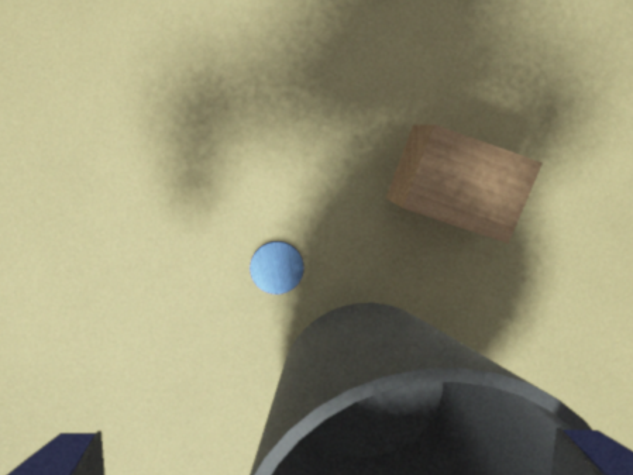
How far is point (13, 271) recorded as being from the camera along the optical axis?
0.587 feet

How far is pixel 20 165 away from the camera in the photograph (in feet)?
0.57

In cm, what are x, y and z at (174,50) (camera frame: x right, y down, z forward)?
(-4.5, -5.9, 17.0)

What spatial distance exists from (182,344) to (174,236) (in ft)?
0.13

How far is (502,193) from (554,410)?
7.0cm

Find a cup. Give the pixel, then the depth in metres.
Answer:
[405,422], 0.199 metres

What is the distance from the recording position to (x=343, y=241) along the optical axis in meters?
0.19

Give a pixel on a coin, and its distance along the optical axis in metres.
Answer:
[277, 267], 0.185 metres

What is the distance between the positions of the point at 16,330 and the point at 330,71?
0.14 meters

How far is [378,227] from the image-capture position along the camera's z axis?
18.8 centimetres

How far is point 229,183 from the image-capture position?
18.0 cm

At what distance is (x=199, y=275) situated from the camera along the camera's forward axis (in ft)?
0.61

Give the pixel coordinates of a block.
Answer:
(463, 181)

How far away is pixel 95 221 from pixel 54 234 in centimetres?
1.4

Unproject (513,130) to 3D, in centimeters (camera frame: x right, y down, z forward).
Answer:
(6.5, -3.6, 18.6)

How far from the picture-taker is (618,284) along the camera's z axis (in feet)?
0.66

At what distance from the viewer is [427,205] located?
16.4 cm
